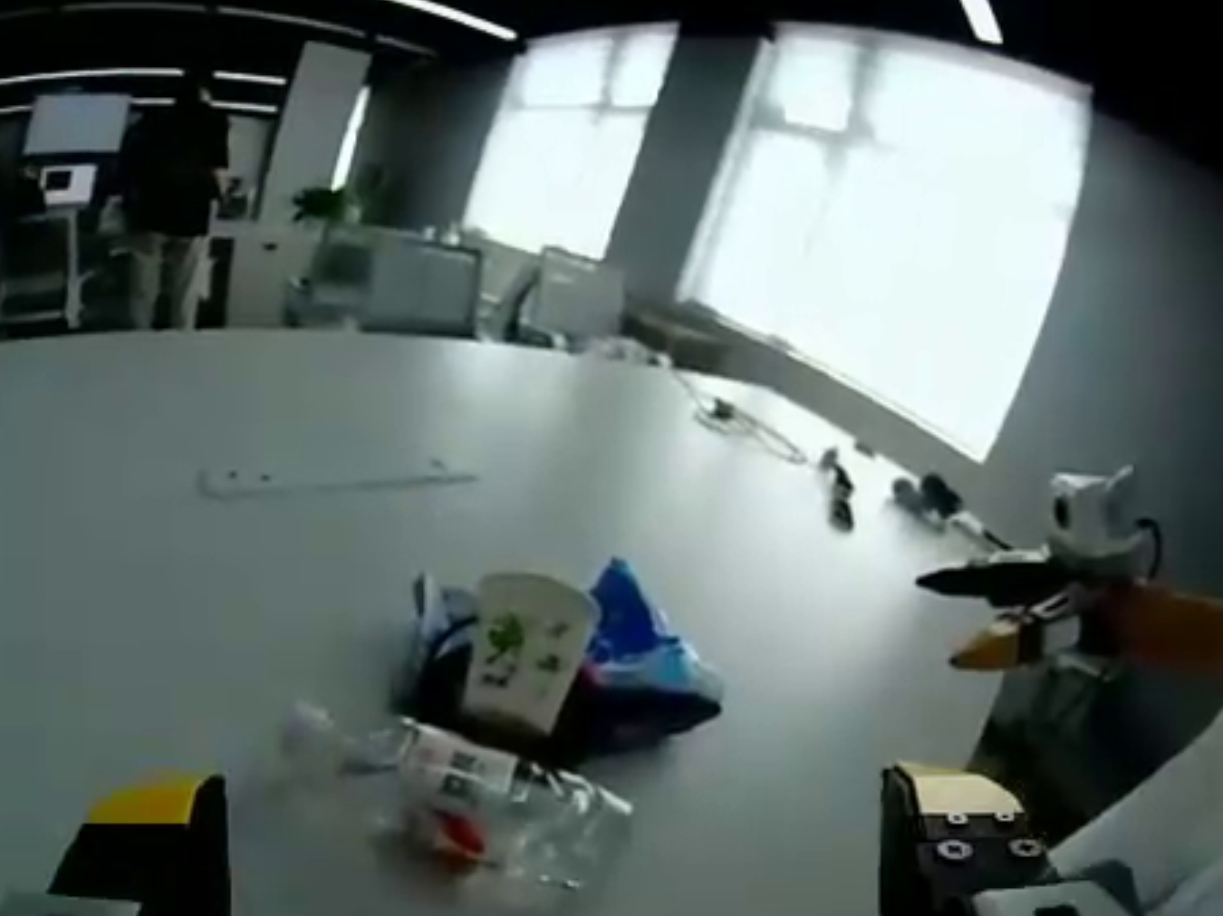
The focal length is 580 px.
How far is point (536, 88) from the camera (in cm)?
337.6
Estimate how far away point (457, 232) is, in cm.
414.4
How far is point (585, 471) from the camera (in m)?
0.749
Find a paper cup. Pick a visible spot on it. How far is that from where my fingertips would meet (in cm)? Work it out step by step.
Where the fingertips would meet: pixel (528, 760), depth ≈ 12.4 cm
Paper cup: pixel (531, 621), depth ≈ 31.7 cm
Forward = object depth - fingertip depth = 31.7 - 12.4 = 19.3 cm
Right of the fingertips ≈ -0.2 cm
Down from the fingertips ≈ -0.5 cm
Straight-line distance = √(forward² + right² + down²) = √(19.3² + (-0.2)² + (-0.5)²) = 19.3 cm
